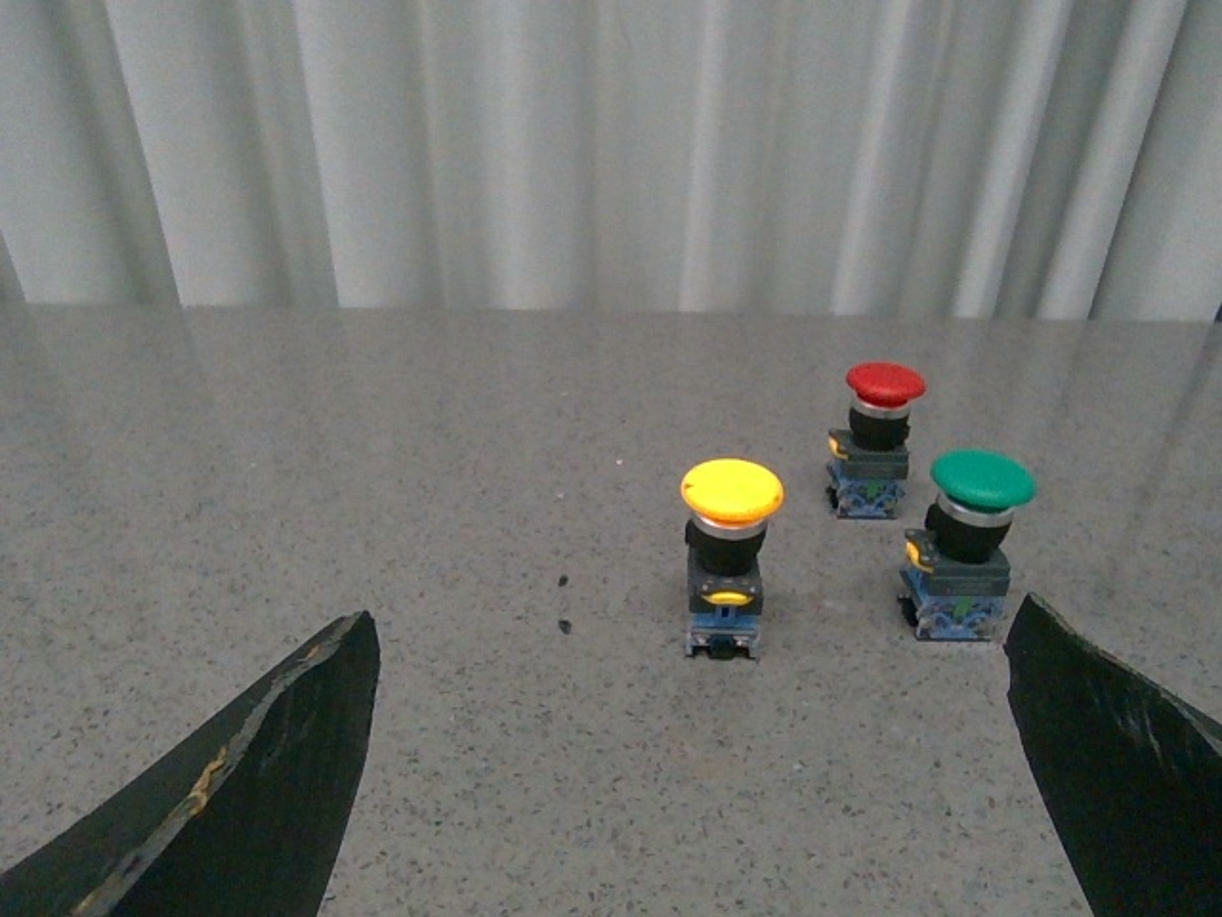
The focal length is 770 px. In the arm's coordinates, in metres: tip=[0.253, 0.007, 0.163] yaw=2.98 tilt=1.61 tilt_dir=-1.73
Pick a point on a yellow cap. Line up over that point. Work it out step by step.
Yellow cap: pixel (732, 491)
Spot straight below the gripper: below the picture
Offset right in the picture: about 0.039 m
Offset up in the picture: about 0.171 m
Picture right, in the arm's axes = (cos(yaw), sin(yaw)) = (cos(2.98), sin(2.98)) = (-0.987, 0.161)
Picture up, in the arm's axes = (-sin(yaw), cos(yaw)) = (-0.161, -0.987)
Move = offset right * picture right + offset up * picture up = 0.039 * (-0.987, 0.161) + 0.171 * (-0.161, -0.987) = (-0.066, -0.162) m
Target = tip + move = (0.253, 0.007) + (-0.066, -0.162) = (0.187, -0.155) m
Length of the move = sqrt((-0.066)^2 + (-0.162)^2) = 0.175 m
Already lined up (within 0.02 m)? 0.175 >= 0.02, so no
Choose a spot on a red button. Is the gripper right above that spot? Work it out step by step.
Red button: pixel (881, 383)
Spot straight below the gripper: below the picture
Offset right in the picture: about 0.126 m
Offset up in the picture: about 0.267 m
Picture right, in the arm's axes = (cos(yaw), sin(yaw)) = (cos(2.98), sin(2.98)) = (-0.987, 0.161)
Picture up, in the arm's axes = (-sin(yaw), cos(yaw)) = (-0.161, -0.987)
Move = offset right * picture right + offset up * picture up = 0.126 * (-0.987, 0.161) + 0.267 * (-0.161, -0.987) = (-0.167, -0.243) m
Target = tip + move = (0.253, 0.007) + (-0.167, -0.243) = (0.086, -0.236) m
Length of the move = sqrt((-0.167)^2 + (-0.243)^2) = 0.295 m
Lined up (within 0.02 m)? 0.295 >= 0.02, so no
